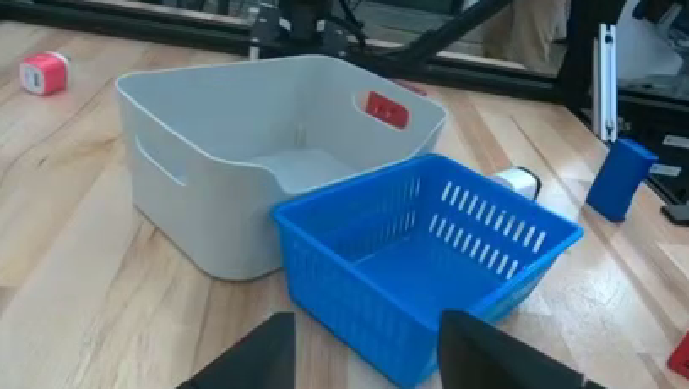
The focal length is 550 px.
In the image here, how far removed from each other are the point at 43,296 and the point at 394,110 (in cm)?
27.5

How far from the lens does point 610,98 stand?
676mm

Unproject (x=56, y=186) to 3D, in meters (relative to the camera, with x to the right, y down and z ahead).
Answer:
(-0.200, -0.005, 0.372)

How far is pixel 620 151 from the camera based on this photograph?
1.529ft

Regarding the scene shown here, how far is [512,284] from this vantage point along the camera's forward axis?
268 mm

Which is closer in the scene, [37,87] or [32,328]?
[32,328]

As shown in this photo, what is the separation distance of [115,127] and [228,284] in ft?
0.740

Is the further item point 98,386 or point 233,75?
point 233,75

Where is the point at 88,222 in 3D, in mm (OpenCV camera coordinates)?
(-164, 18, 344)

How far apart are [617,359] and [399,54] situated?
488 millimetres

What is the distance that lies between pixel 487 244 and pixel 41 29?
1.940ft

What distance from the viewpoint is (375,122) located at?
442 millimetres

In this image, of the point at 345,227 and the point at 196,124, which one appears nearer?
the point at 345,227

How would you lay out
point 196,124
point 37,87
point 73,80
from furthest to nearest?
point 73,80 → point 37,87 → point 196,124

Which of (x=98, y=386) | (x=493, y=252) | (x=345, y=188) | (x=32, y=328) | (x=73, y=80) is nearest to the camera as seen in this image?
(x=98, y=386)

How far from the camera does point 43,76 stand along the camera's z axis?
1.599ft

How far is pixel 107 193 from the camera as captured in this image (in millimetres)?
375

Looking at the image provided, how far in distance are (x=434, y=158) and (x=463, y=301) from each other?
98mm

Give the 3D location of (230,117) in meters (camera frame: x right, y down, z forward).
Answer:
(-0.087, -0.058, 0.417)

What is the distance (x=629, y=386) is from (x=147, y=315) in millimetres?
268

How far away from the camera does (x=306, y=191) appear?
12.13 inches

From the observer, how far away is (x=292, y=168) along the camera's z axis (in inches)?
17.83

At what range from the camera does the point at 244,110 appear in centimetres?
42.4
